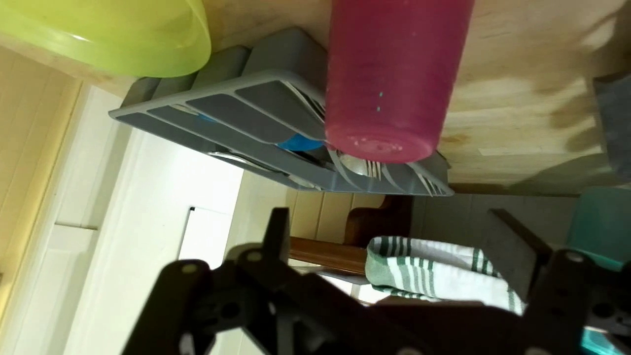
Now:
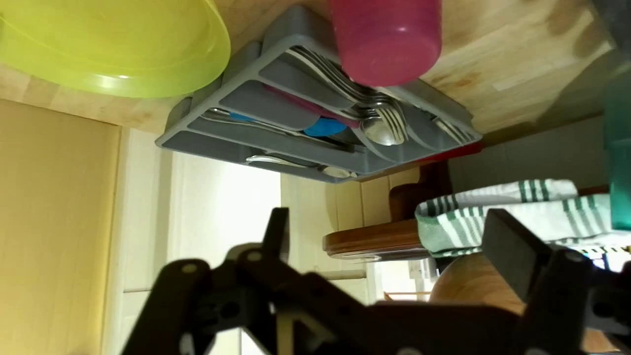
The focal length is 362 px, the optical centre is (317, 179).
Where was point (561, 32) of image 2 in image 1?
[560, 126]
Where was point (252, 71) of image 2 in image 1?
[228, 87]
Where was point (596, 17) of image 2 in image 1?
[599, 126]
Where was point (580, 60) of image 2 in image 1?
[569, 153]
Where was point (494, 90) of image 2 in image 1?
[479, 153]
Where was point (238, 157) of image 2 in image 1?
[201, 147]
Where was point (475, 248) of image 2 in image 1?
[414, 294]
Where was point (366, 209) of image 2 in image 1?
[322, 215]
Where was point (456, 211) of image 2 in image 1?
[407, 258]
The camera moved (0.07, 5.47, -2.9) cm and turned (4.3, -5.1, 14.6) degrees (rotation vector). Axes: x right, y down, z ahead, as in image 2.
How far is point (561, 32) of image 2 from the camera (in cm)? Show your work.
Same point in image 1: (560, 126)
Lens distortion: small
With the camera's turn undone = (560, 126) rotated by (-4.3, 5.1, -14.6) degrees = (586, 84)
Disparity in y = 84 - 32 = 52 px
Pixels from centre = 84 - 179 = -95 px
Depth = (focal length * move down - pixels from centre * move ahead) / disparity = (362 * 5.47 - (-95) * (-2.9)) / 52 = (1980.14 - 275.5) / 52 = 1704.64 / 52 = 32.8 cm
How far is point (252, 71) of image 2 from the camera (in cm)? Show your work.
Same point in image 1: (228, 87)
Lens distortion: small
With the camera's turn undone = (228, 87) rotated by (-4.3, 5.1, -14.6) degrees = (246, 137)
Disparity in y = 137 - 71 = 66 px
Pixels from centre = 137 - 179 = -42 px
Depth = (focal length * move down - pixels from centre * move ahead) / disparity = (362 * 5.47 - (-42) * (-2.9)) / 66 = (1980.14 - 121.8) / 66 = 1858.34 / 66 = 28.2 cm
